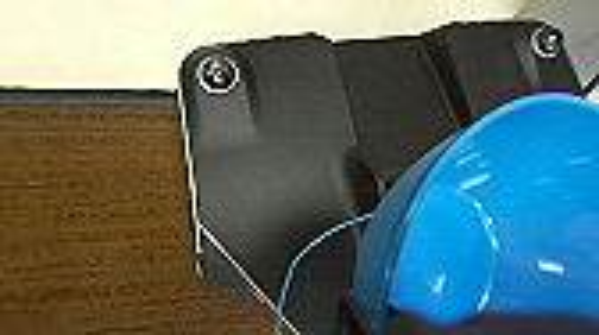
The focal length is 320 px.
[request] How far does the spot at pixel (x=465, y=294) lie from the point of view of this shot? I need it in centimeters. Round it. Format: JSON
[reply] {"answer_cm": 19}
[request] Is the spot at pixel (x=582, y=140) in front of the spot at pixel (x=194, y=187), as seen from the camera? Format: JSON
[reply] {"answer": true}
[request] Which of the spot at pixel (x=451, y=73) and the spot at pixel (x=276, y=233) is the camera farther from? Format: JSON
[reply] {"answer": "spot at pixel (x=451, y=73)"}
[request] Taking depth into account, what's the distance between the spot at pixel (x=465, y=294) and the spot at pixel (x=205, y=51)? I need it in centimeters. Round it. Format: JSON
[reply] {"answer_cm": 41}
[request] I want the one farther from the camera, the spot at pixel (x=205, y=51) or the spot at pixel (x=550, y=51). Format: JSON
[reply] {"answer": "spot at pixel (x=550, y=51)"}
